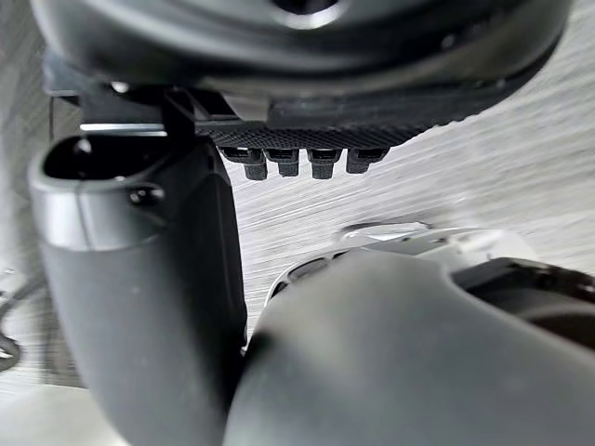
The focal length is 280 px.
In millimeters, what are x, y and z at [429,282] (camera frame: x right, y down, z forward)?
(28, 12, 61)

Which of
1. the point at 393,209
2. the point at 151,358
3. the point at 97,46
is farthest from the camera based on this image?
the point at 393,209

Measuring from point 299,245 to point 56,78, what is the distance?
719mm

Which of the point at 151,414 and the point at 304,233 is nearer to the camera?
the point at 151,414

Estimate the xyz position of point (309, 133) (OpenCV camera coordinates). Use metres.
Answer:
(0.002, -0.026, 0.080)

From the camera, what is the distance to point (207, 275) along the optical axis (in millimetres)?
64

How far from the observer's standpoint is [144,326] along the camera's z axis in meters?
0.059

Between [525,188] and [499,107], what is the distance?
165 millimetres

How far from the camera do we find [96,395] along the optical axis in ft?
0.222

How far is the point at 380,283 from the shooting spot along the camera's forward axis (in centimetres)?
6.4

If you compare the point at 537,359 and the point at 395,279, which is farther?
the point at 395,279

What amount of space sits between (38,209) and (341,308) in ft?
0.201

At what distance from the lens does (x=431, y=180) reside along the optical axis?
0.609 metres

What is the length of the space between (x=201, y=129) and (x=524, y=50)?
6.5 cm

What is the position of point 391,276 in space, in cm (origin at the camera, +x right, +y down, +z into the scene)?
(2.1, 1.2, 6.5)

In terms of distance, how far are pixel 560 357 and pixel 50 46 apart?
98 millimetres

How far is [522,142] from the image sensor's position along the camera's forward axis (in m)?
0.534

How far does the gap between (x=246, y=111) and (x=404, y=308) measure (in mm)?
51

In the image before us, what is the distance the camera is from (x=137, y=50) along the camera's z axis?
0.136ft

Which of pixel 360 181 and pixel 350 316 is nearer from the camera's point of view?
pixel 350 316

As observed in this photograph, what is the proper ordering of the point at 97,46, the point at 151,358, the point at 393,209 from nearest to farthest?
1. the point at 97,46
2. the point at 151,358
3. the point at 393,209

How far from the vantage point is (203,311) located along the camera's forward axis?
6.5cm

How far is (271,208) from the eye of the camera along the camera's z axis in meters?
0.795
